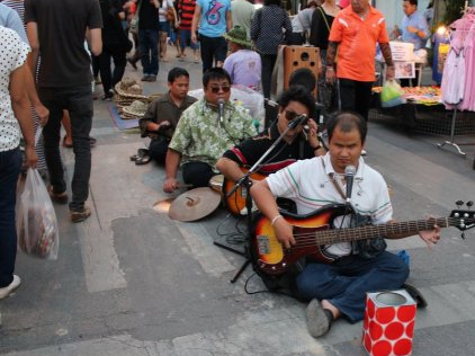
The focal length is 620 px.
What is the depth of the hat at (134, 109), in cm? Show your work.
Opposite edges: (121, 108), (147, 108)
Real size across the view ≈ 34.3 cm
Apparent size = 147 − 121 = 26 px
Distance from the camera = focal length × real size / apparent size = 620 × 34.3 / 26 = 817.9 cm
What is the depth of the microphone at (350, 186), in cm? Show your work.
Opposite edges: (352, 165), (346, 201)
Real size across the view ≈ 19.8 cm
Apparent size = √((352 − 346)² + (201 − 165)²) = 36 px
Distance from the camera = focal length × real size / apparent size = 620 × 19.8 / 36 = 341.0 cm
